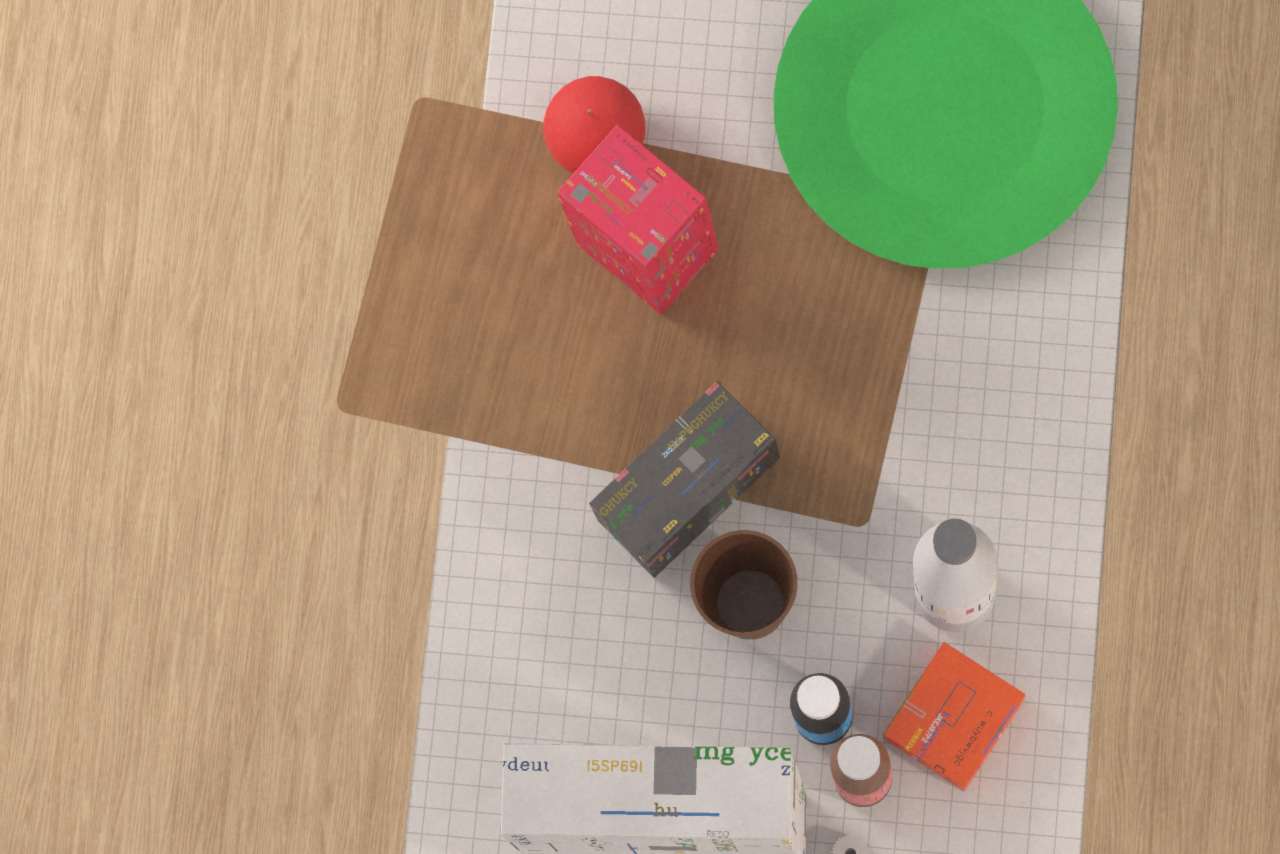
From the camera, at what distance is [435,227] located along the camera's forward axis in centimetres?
312.0

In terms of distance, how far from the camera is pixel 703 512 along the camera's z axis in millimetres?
2998

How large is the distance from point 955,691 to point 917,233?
35.4cm

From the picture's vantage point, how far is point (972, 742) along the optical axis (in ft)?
9.779

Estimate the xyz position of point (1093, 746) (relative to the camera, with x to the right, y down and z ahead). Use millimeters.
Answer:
(403, 284, 3601)

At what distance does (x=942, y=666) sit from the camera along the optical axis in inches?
117.85

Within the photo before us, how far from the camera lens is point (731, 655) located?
9.962 ft

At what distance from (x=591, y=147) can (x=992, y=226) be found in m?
0.310

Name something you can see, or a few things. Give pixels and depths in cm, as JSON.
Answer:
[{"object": "plate", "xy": [945, 122], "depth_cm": 310.1}]

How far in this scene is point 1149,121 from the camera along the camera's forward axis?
371.0 centimetres

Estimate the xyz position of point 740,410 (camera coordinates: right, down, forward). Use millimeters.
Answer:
(74, -12, 2997)

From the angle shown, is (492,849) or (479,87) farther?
(479,87)

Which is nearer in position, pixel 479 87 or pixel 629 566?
pixel 629 566

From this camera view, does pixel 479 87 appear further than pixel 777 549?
Yes

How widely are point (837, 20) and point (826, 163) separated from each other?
11.4 cm

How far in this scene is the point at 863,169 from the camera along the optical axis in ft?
10.161

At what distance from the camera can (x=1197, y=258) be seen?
12.077 feet

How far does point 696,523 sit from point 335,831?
2.497 feet
